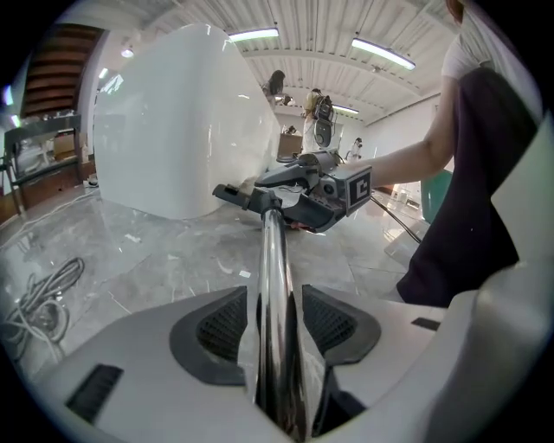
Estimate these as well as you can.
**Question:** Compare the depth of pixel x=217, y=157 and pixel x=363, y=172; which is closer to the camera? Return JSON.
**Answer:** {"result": "pixel x=363, y=172"}

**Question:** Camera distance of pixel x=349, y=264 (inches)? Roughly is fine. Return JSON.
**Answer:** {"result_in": 11}

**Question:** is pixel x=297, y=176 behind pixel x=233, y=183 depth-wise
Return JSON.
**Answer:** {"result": false}

